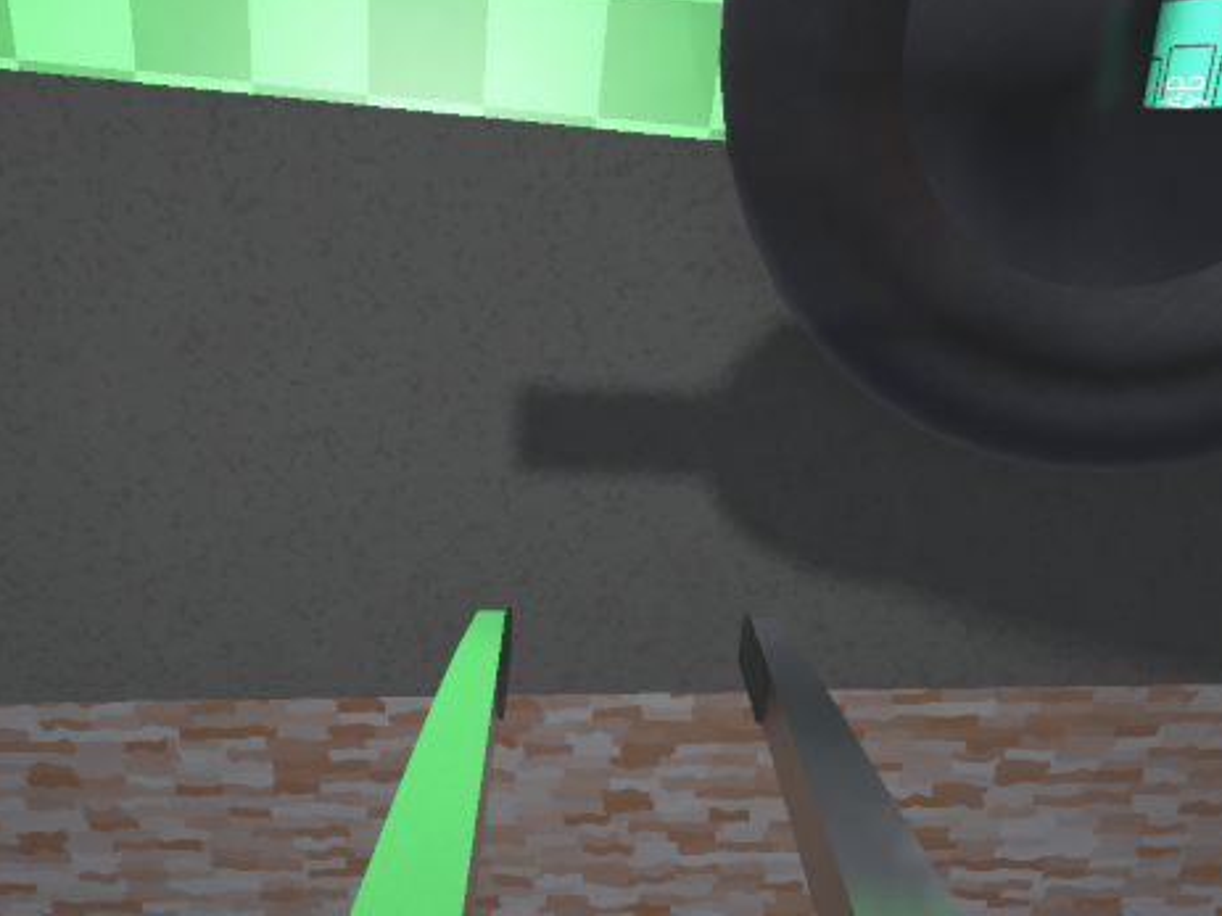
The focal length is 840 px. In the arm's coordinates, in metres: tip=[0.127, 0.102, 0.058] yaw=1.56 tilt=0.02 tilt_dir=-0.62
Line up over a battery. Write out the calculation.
Battery: at (1207, 6)
Where the gripper would land: (606, 375)
Offset right in the picture ≈ 0.126 m
Offset up in the picture ≈ 0.097 m
Picture right, in the arm's axes = (cos(yaw), sin(yaw)) = (cos(1.56), sin(1.56)) = (0.011, 1.000)
Picture up, in the arm's axes = (-sin(yaw), cos(yaw)) = (-1.000, 0.011)
Move = offset right · picture right + offset up · picture up = 0.126 · (0.011, 1.000) + 0.097 · (-1.000, 0.011) = (-0.096, 0.127) m
New position = tip + move = (0.127, 0.102) + (-0.096, 0.127) = (0.031, 0.229) m
Distance to move = √((-0.096)² + 0.127²) = 0.159 m
Lined up to begin with (within 0.02 m)? 0.159 ≥ 0.02, so no
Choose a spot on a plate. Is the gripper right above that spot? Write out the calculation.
Plate: at (996, 175)
Where the gripper would land: (606, 375)
Offset right in the picture ≈ 0.095 m
Offset up in the picture ≈ 0.059 m
Picture right, in the arm's axes = (cos(yaw), sin(yaw)) = (cos(1.56), sin(1.56)) = (0.011, 1.000)
Picture up, in the arm's axes = (-sin(yaw), cos(yaw)) = (-1.000, 0.011)
Move = offset right · picture right + offset up · picture up = 0.095 · (0.011, 1.000) + 0.059 · (-1.000, 0.011) = (-0.058, 0.096) m
New position = tip + move = (0.127, 0.102) + (-0.058, 0.096) = (0.069, 0.198) m
Distance to move = √((-0.058)² + 0.096²) = 0.112 m
Lined up (within 0.02 m)? 0.112 ≥ 0.02, so no
